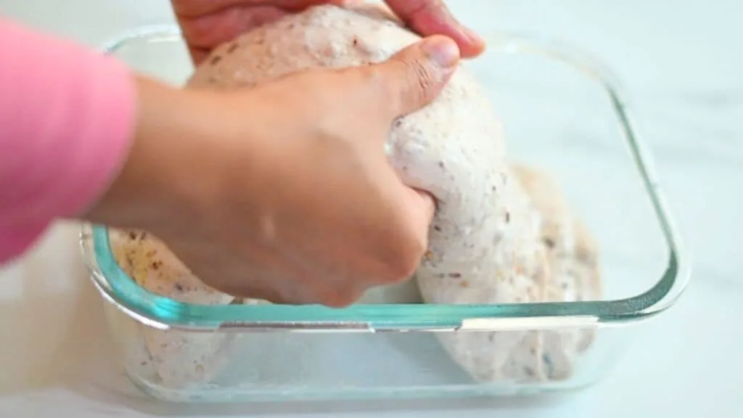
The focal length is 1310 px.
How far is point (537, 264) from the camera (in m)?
0.507
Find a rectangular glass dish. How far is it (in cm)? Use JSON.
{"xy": [393, 320], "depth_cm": 45.6}
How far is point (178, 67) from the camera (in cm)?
58.3
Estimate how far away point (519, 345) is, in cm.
49.2
